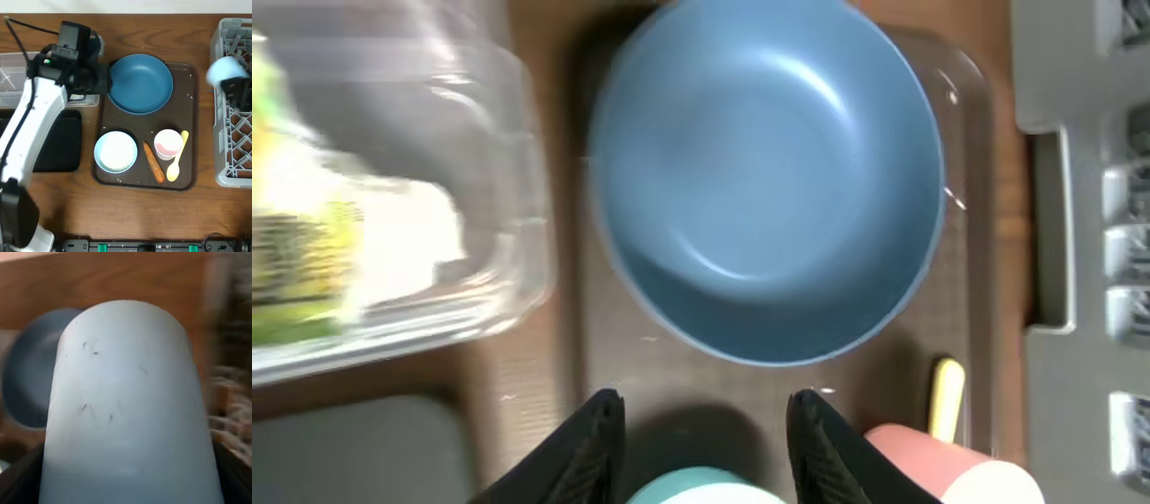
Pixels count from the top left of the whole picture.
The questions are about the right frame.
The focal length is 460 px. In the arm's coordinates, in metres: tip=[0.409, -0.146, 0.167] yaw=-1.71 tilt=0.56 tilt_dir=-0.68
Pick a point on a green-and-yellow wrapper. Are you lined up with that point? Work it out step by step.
Green-and-yellow wrapper: at (293, 245)
Spot straight below the gripper: (606, 316)
Offset right in the picture ≈ -0.121 m
Offset up in the picture ≈ 0.037 m
Picture right, in the arm's axes = (cos(yaw), sin(yaw)) = (cos(-1.71), sin(-1.71)) = (-0.139, -0.990)
Picture up, in the arm's axes = (-sin(yaw), cos(yaw)) = (0.990, -0.139)
Move = offset right × picture right + offset up × picture up = -0.121 × (-0.139, -0.990) + 0.037 × (0.990, -0.139) = (0.053, 0.115) m
New position = tip + move = (0.409, -0.146) + (0.053, 0.115) = (0.462, -0.031) m
Distance to move = √(0.053² + 0.115²) = 0.127 m
Lined up (within 0.02 m)? 0.127 ≥ 0.02, so no
